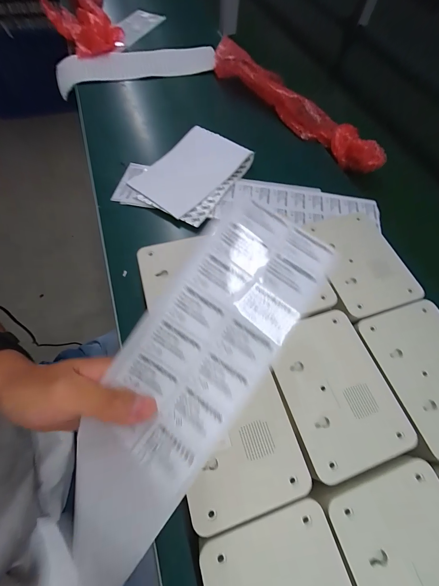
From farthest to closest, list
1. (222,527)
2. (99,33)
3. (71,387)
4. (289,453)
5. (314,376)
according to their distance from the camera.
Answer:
(99,33) → (314,376) → (289,453) → (222,527) → (71,387)

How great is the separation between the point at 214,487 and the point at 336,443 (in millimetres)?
112

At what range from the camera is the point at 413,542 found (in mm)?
197

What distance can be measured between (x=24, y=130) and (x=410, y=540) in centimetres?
196.2

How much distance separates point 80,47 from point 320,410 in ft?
2.77

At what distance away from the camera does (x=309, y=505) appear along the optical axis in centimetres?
20.5

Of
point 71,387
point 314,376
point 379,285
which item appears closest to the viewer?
point 71,387

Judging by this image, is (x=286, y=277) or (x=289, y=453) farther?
(x=289, y=453)

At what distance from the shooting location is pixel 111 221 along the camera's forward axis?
0.41 m

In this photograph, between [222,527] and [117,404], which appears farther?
[222,527]

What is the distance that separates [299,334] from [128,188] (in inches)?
14.16

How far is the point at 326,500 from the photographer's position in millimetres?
206

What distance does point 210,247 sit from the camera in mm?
194

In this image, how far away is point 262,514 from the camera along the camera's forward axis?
0.20 metres

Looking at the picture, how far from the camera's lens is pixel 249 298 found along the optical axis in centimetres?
18.9

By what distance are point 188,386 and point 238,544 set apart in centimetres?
12.9

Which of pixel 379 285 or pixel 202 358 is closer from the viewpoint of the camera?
pixel 202 358

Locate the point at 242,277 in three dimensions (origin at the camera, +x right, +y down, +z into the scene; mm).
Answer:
(18, -12, 193)

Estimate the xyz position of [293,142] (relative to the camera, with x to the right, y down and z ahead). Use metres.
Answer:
(0.184, -0.373, 0.625)

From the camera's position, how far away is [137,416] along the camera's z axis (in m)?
0.17

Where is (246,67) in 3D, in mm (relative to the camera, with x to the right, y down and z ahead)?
(55, -455, 509)

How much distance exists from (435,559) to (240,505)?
15.2cm

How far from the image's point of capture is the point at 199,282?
188 millimetres
